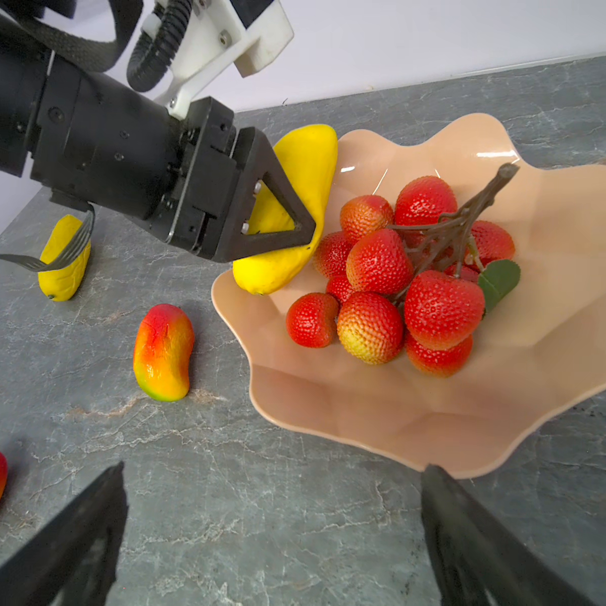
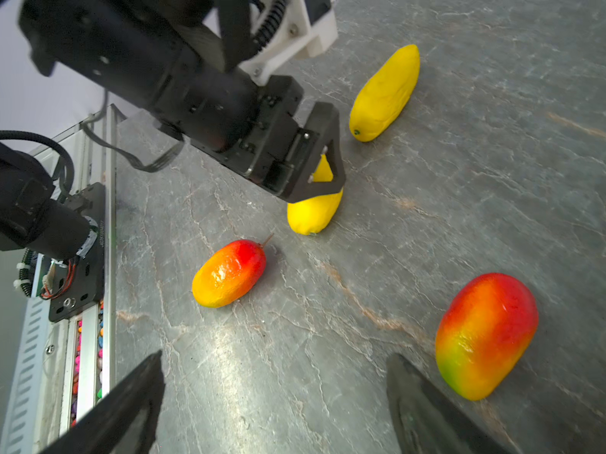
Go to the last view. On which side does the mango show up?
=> right
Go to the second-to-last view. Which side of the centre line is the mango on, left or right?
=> left
